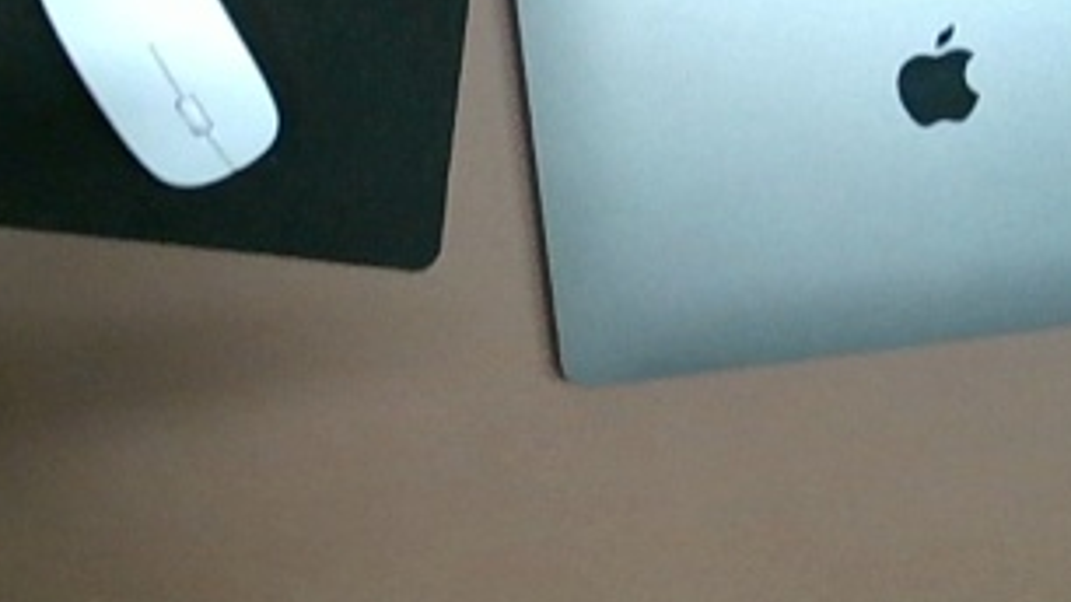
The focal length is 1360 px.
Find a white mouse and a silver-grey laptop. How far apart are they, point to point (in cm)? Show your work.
White mouse: pixel (134, 5), depth ≈ 48.0 cm
Silver-grey laptop: pixel (925, 64), depth ≈ 50.4 cm
Difference in the image plane ≈ 28.9 cm
Depth difference = 50.4 - 48.0 = 2.4 cm
Total distance = √(difference in the image plane² + depth difference²) = √(28.9² + 2.4²) = 29.0 cm
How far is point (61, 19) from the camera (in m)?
0.482
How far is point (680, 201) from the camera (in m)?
0.514
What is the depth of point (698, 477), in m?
0.546
